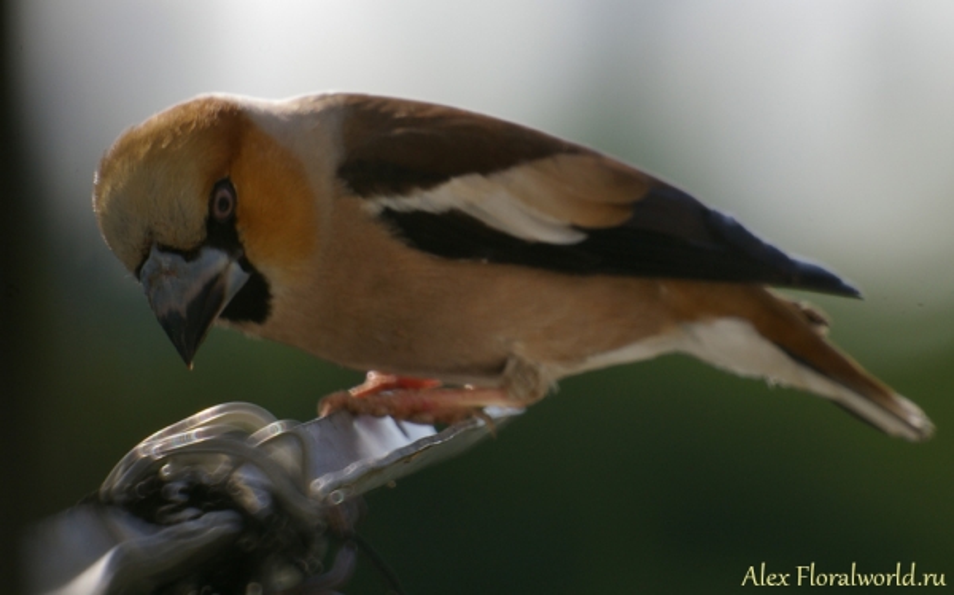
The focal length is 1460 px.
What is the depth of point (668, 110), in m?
0.356
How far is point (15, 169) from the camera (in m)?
0.341
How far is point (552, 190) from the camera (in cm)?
26.4
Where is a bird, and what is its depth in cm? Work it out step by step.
Position in the image: (455, 258)
Opposite edges: (99, 188), (926, 417)
Apparent size = sqrt((926 - 99)^2 + (417 - 188)^2) = 858 px
Physical size ≈ 15.3 cm
Distance from the camera = focal length * physical size / apparent size = 1460 * 15.3 / 858 = 26.0 cm
